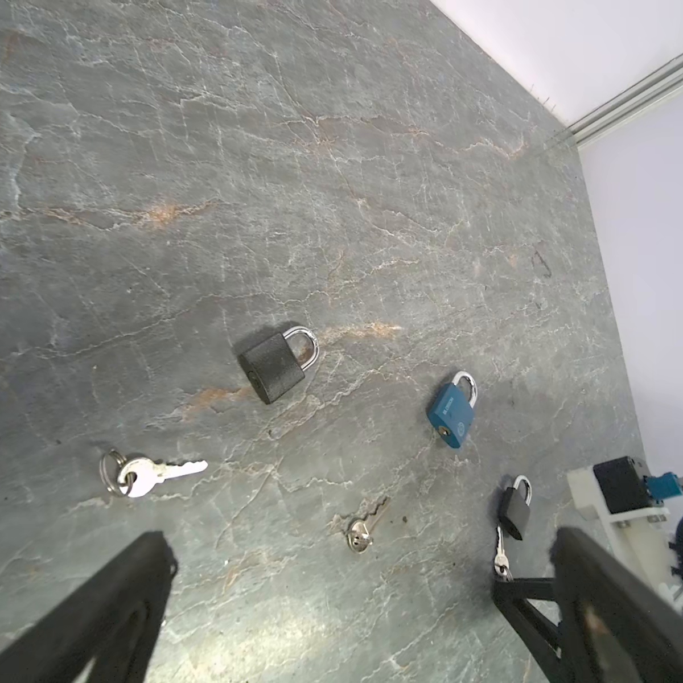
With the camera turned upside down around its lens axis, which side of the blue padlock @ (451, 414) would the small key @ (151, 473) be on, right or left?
Right
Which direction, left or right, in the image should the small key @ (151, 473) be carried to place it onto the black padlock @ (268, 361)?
Right
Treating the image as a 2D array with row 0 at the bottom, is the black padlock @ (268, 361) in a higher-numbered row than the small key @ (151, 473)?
Yes
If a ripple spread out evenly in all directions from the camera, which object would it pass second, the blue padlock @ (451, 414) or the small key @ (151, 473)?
The blue padlock
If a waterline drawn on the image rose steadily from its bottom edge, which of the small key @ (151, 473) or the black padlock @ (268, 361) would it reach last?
The black padlock
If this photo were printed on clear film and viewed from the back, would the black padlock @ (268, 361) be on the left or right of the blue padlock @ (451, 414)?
Right
